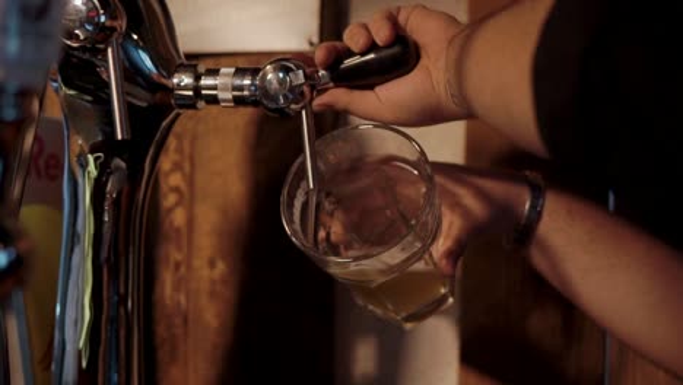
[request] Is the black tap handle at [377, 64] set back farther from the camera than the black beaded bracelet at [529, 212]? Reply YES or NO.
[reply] NO
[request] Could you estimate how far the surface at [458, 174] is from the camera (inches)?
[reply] 31.4 in from the camera.
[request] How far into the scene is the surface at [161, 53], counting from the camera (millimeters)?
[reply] 620 mm, roughly.
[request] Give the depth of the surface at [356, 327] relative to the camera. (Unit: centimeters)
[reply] Maybe 91.8 cm.
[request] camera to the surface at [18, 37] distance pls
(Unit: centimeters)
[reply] Looks like 41.1 cm.
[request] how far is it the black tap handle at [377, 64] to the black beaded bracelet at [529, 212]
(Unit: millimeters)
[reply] It comes to 197 mm.
